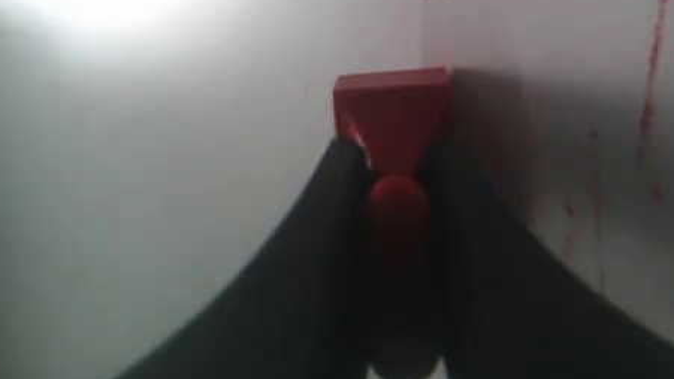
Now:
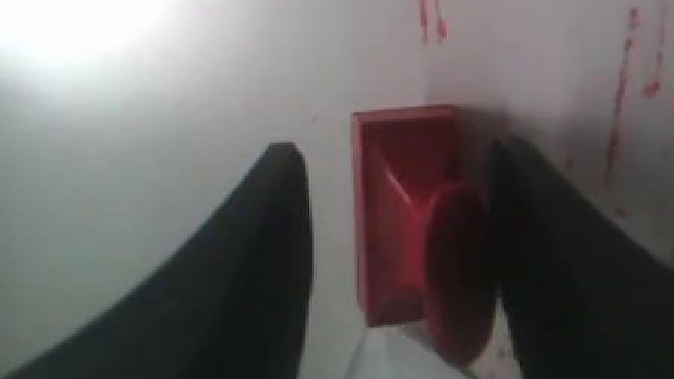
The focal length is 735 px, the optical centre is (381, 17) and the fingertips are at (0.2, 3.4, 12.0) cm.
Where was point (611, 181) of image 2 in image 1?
[645, 158]
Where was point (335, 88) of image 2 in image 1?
[331, 49]
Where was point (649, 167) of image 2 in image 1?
out of view
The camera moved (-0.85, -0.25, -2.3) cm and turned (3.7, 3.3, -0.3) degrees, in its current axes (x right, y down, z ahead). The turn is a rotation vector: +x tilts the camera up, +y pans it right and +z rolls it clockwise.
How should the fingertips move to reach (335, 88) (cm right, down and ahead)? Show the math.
Match in image 1: (331, 49)
Lens distortion: small
With the camera's turn undone = (331, 49) rotated by (-3.7, -3.3, 0.3) degrees = (288, 97)
Disparity in x = 288 − 335 = -47 px
Pixels from centre = 288 − 381 = -93 px
Depth = (focal length × move right − pixels from centre × move ahead) / disparity = (735 × (-0.85) − (-93) × (-2.3)) / (-47) = (-624.75 − 213.9) / (-47) = -838.65 / (-47) = 17.8 cm
Right of the camera = (x − centre x) × depth / focal length = (335 − 381) × 17.8 / 735 = -1.1 cm
Down from the camera = (y − centre y) × depth / focal length = (88 − 17) × 17.8 / 735 = 1.7 cm
From the fingertips = (right, down, depth) − fingertips = (-1.1, 1.7, 17.8) − (0.2, 3.4, 12.0) = (-1.3, -1.7, 5.8) cm
Would the fingertips close on that exact spot? no
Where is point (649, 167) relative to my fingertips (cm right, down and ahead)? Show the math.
Match in image 1: out of view, so can't triangulate
Depth ≈ 12.3 cm
Right of the camera = (x − centre x) × depth / focal length = (649 − 381) × 12.3 / 735 = 4.5 cm
Down from the camera = (y − centre y) × depth / focal length = (167 − 17) × 12.3 / 735 = 2.5 cm
From the fingertips = (right, down, depth) − fingertips = (4.5, 2.5, 12.3) − (0.2, 3.4, 12.0) = (4.3, -0.9, 0.3) cm
Would the fingertips close on that exact spot? maybe
